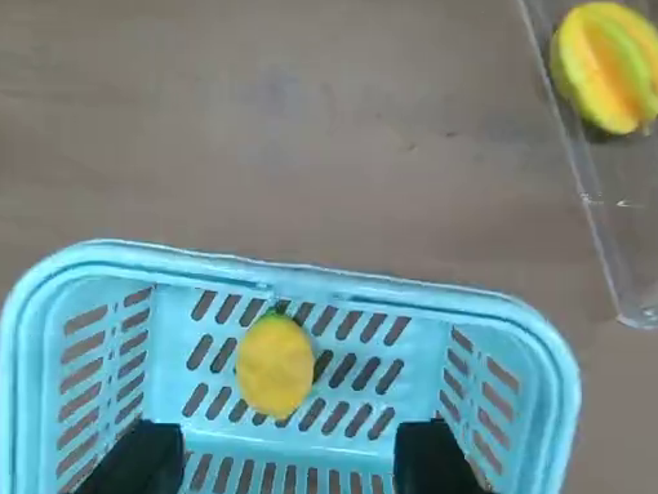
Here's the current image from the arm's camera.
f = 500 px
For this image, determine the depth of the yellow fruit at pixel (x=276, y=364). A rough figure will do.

15 in

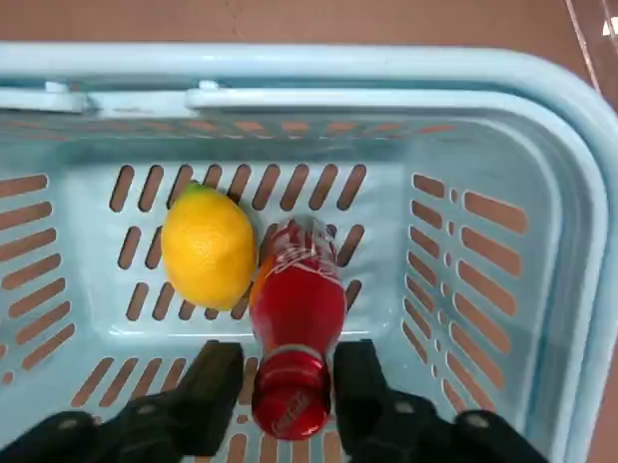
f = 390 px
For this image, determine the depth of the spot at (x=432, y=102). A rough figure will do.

5 in

